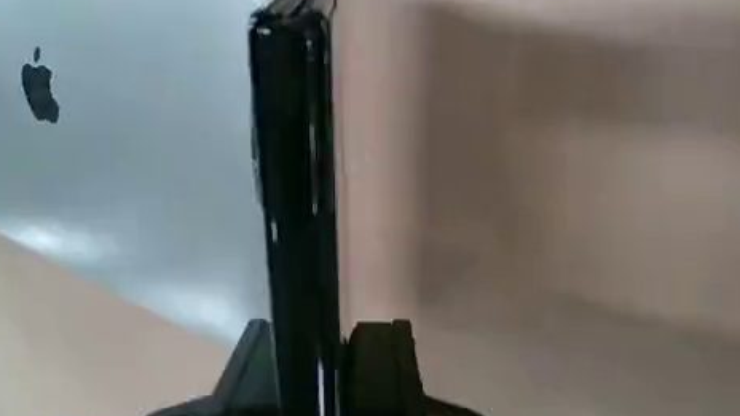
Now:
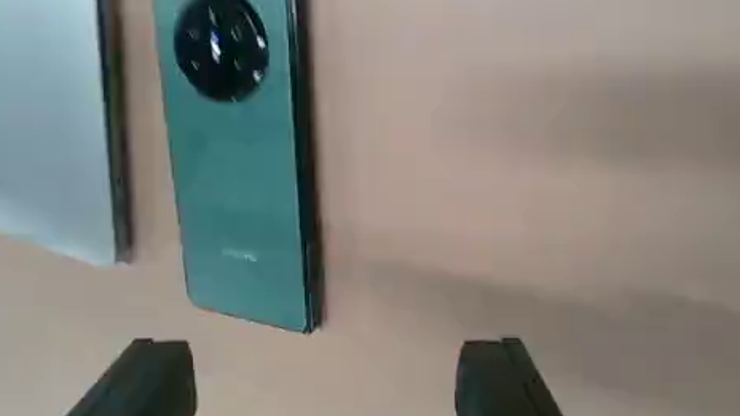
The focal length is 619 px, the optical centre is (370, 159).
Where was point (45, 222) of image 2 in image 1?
[198, 304]
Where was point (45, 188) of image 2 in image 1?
[199, 267]
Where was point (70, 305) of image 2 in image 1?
hidden
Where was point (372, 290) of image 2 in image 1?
out of view
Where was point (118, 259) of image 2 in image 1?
hidden
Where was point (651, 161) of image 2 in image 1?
out of view
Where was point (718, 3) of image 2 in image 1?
out of view
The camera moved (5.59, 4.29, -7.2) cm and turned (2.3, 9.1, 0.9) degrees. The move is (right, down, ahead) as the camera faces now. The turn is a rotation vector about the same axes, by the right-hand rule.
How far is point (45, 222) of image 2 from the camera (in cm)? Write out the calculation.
In image 1: (198, 304)
Lens distortion: small
Corrected for the turn = (198, 304) rotated by (-2.3, -9.1, -0.9) degrees = (86, 344)
Disparity in y = 344 - 222 = 122 px
Pixels from centre = 344 - 159 = 185 px
Depth = (focal length × move down - pixels from centre × move ahead) / disparity = (619 × 4.29 - 185 × (-7.2)) / 122 = (2655.51 - (-1332)) / 122 = 3987.51 / 122 = 32.7 cm
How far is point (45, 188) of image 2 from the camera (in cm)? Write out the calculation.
In image 1: (199, 267)
Lens distortion: small
Corrected for the turn = (199, 267) rotated by (-2.3, -9.1, -0.9) degrees = (87, 304)
Disparity in y = 304 - 188 = 116 px
Pixels from centre = 304 - 159 = 145 px
Depth = (focal length × move down - pixels from centre × move ahead) / disparity = (619 × 4.29 - 145 × (-7.2)) / 116 = (2655.51 - (-1044)) / 116 = 3699.51 / 116 = 31.9 cm
